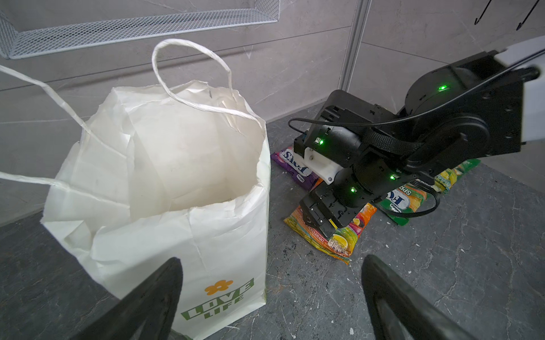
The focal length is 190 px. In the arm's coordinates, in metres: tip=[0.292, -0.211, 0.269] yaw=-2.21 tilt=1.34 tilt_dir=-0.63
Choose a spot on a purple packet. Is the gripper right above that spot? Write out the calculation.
Purple packet: pixel (305, 177)
Where the gripper would land: below the picture
Error right in the picture ~ 0.078 m
Error up in the picture ~ 0.287 m
Picture right, in the arm's axes = (cos(yaw), sin(yaw)) = (cos(-2.21), sin(-2.21)) = (-0.597, -0.803)
Picture up, in the arm's axes = (-sin(yaw), cos(yaw)) = (0.803, -0.597)
Move = error right * picture right + error up * picture up = 0.078 * (-0.597, -0.803) + 0.287 * (0.803, -0.597) = (0.184, -0.234) m
Goal = tip + move = (0.292, -0.211) + (0.184, -0.234) = (0.476, -0.445) m
Length of the move = sqrt(0.184**2 + (-0.234)**2) = 0.298 m
Lined up (within 0.02 m)? 0.298 >= 0.02, so no
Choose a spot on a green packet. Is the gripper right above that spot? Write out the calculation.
Green packet: pixel (404, 200)
Where the gripper would land: below the picture
Error right in the picture ~ 0.278 m
Error up in the picture ~ 0.219 m
Picture right, in the arm's axes = (cos(yaw), sin(yaw)) = (cos(-2.21), sin(-2.21)) = (-0.597, -0.803)
Picture up, in the arm's axes = (-sin(yaw), cos(yaw)) = (0.803, -0.597)
Move = error right * picture right + error up * picture up = 0.278 * (-0.597, -0.803) + 0.219 * (0.803, -0.597) = (0.010, -0.354) m
Goal = tip + move = (0.292, -0.211) + (0.010, -0.354) = (0.302, -0.565) m
Length of the move = sqrt(0.010**2 + (-0.354)**2) = 0.354 m
Lined up (within 0.02 m)? 0.354 >= 0.02, so no
